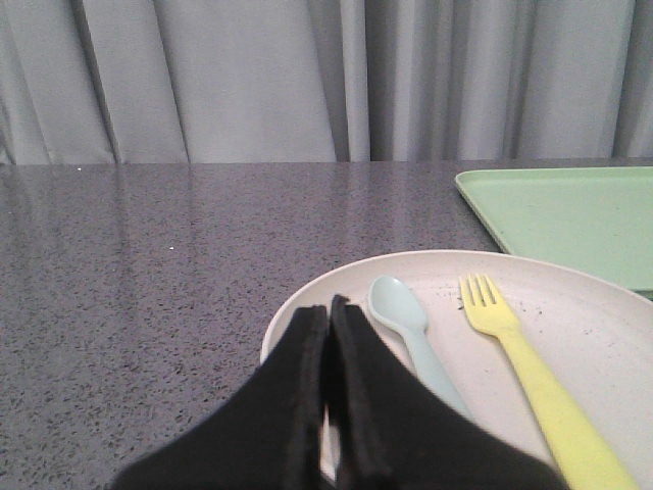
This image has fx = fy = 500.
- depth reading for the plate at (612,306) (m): 0.274
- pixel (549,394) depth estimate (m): 0.220
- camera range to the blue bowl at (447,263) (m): no blue bowl in view
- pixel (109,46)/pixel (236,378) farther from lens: pixel (109,46)
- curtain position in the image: (256,83)
